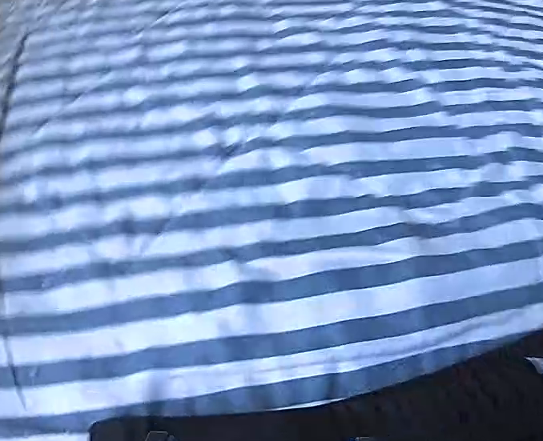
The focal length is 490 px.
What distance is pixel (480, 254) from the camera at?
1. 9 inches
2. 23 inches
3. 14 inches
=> 1
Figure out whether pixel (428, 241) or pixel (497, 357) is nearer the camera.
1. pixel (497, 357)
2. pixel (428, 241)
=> 1
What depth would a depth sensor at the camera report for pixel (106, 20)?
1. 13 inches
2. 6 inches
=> 1
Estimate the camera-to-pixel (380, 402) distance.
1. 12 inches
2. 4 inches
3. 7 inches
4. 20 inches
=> 3
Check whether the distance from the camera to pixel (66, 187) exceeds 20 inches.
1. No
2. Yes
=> 1
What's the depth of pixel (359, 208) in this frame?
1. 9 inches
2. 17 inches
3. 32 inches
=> 1
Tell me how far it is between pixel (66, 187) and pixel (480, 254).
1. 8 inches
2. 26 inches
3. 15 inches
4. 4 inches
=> 1
